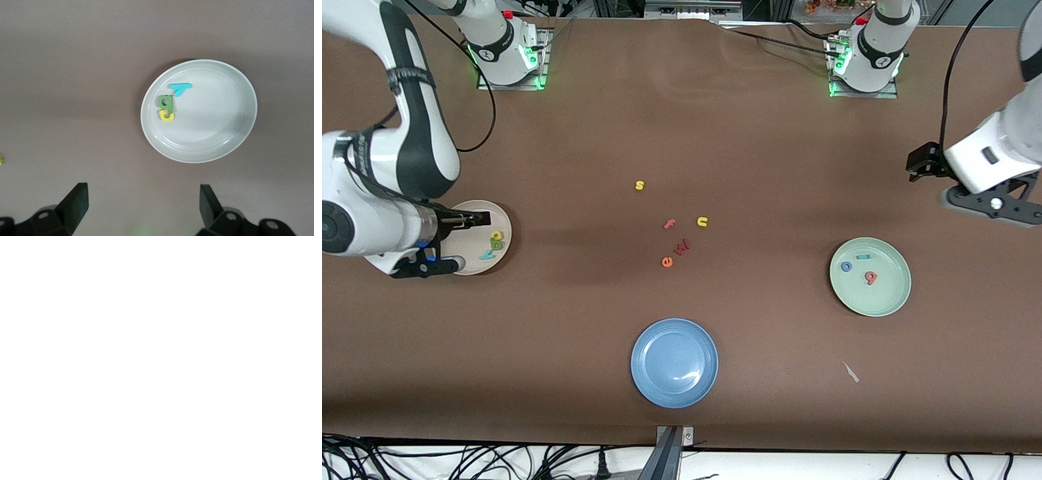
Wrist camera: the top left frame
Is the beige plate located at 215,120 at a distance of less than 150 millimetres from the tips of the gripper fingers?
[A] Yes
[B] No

B

